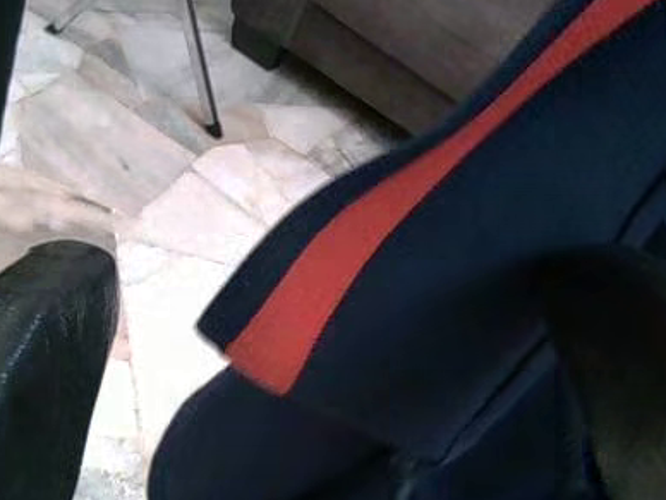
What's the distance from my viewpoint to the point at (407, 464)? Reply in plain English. The distance from the camera to the point at (407, 464) is 12.8 centimeters.
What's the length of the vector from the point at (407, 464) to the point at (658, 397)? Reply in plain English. The real-world distance between the point at (407, 464) and the point at (658, 397) is approximately 5.9 centimeters.
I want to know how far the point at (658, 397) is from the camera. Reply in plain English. In this image, the depth of the point at (658, 397) is roughly 7.7 centimeters.
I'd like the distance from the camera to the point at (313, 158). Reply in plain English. The point at (313, 158) is at a depth of 142.0 centimeters.
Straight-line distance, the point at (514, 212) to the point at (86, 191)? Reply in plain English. Between the point at (514, 212) and the point at (86, 191), the distance is 108.9 centimeters.
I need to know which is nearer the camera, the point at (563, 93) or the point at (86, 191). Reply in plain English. Between the point at (563, 93) and the point at (86, 191), the lens is nearest to the point at (563, 93).
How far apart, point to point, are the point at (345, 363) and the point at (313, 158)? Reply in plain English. The distance from the point at (345, 363) to the point at (313, 158) is 132.7 centimeters.
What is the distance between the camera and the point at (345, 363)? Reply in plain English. The camera sees the point at (345, 363) at a depth of 10.9 centimeters.
